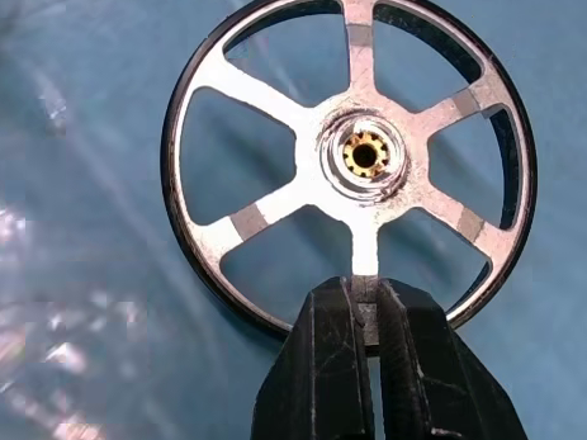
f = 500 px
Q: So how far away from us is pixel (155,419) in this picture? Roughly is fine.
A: It's roughly 0.11 meters from the lens.
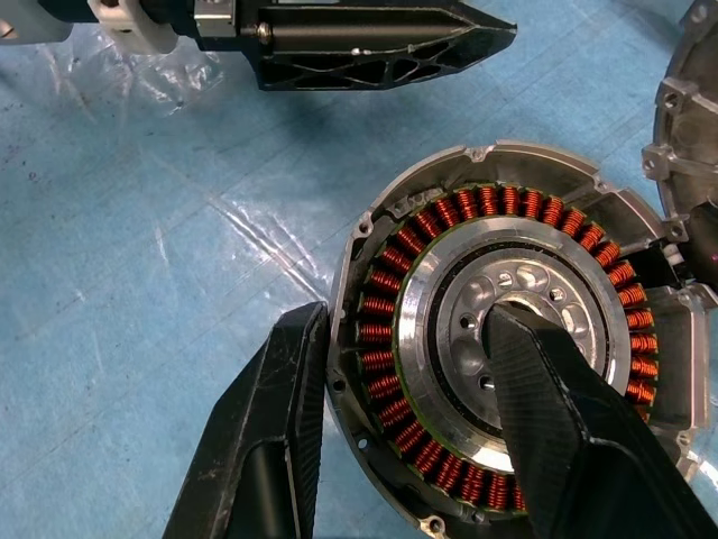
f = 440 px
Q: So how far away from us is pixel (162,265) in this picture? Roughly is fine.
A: It's roughly 0.16 meters from the lens.
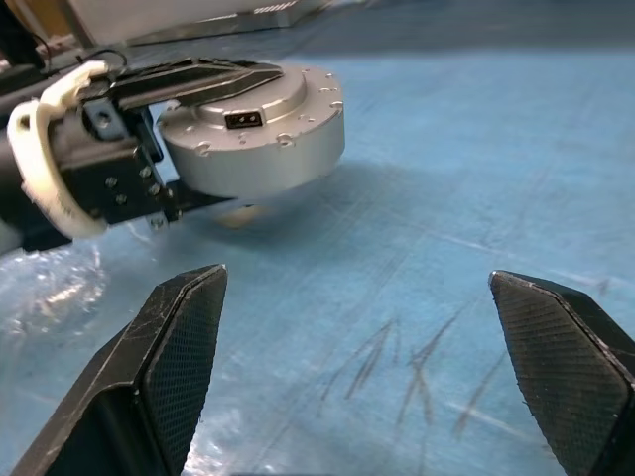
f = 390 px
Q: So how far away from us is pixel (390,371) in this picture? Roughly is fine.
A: It's roughly 0.14 meters from the lens.
